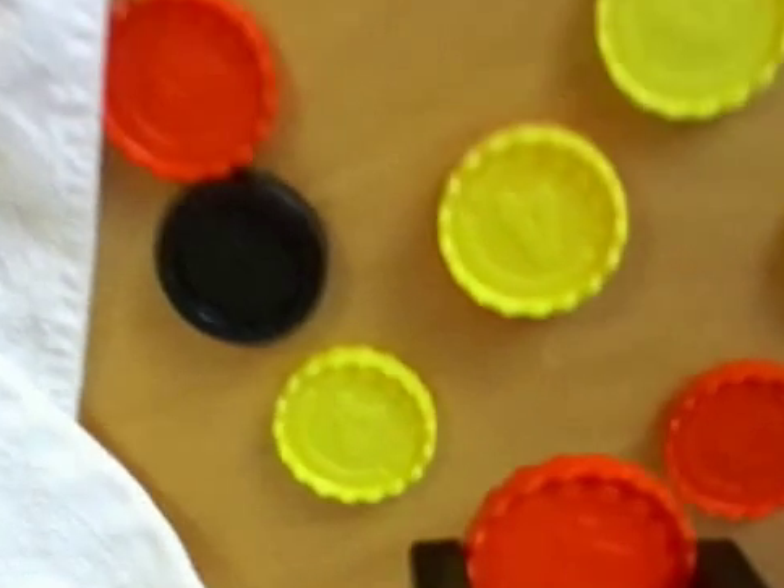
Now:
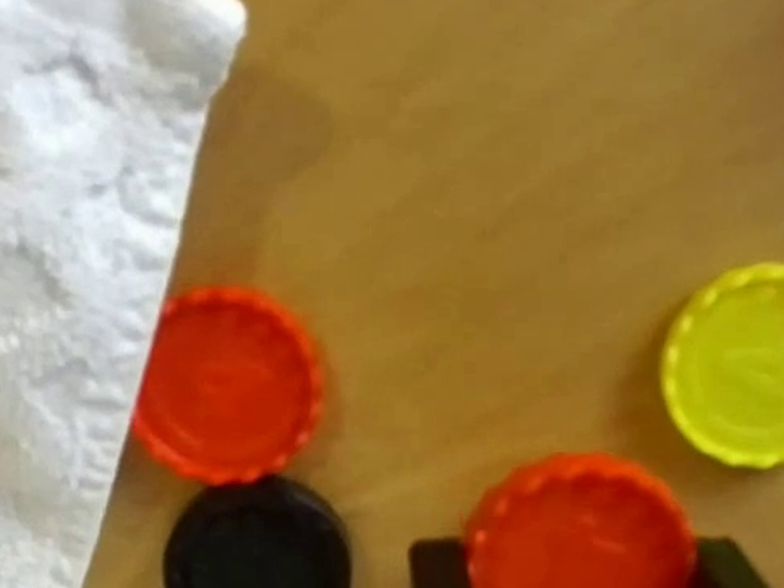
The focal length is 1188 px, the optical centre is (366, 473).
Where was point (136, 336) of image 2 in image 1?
[88, 37]
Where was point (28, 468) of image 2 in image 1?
[20, 180]
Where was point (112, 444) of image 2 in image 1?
[88, 148]
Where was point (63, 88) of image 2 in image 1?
out of view
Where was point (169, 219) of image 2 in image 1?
out of view
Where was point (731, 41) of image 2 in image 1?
out of view
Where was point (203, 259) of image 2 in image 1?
out of view
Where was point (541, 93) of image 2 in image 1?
out of view
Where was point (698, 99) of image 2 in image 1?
out of view
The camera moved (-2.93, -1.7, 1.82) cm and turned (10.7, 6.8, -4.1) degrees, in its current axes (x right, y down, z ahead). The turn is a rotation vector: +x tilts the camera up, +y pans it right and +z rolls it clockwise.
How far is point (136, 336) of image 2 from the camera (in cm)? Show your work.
Same point in image 1: (88, 37)
Lens distortion: small
Corrected for the turn = (88, 37) rotated by (-10.7, -6.8, 4.1) degrees = (-23, 242)
Parallax in x = -23 - 136 = -159 px
Pixels from centre = -23 - 366 = -389 px
Depth = (focal length × move right - pixels from centre × move ahead) / parallax = (1188 × (-2.93) - (-389) × 1.82) / (-159) = (-3480.84 - (-707.98)) / (-159) = -2772.86 / (-159) = 17.4 cm
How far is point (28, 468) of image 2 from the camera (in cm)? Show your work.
Same point in image 1: (20, 180)
Lens distortion: small
Corrected for the turn = (20, 180) rotated by (-10.7, -6.8, 4.1) degrees = (-112, 371)
Parallax in x = -112 - 28 = -140 px
Pixels from centre = -112 - 366 = -478 px
Depth = (focal length × move right - pixels from centre × move ahead) / parallax = (1188 × (-2.93) - (-478) × 1.82) / (-140) = (-3480.84 - (-869.96)) / (-140) = -2610.88 / (-140) = 18.6 cm
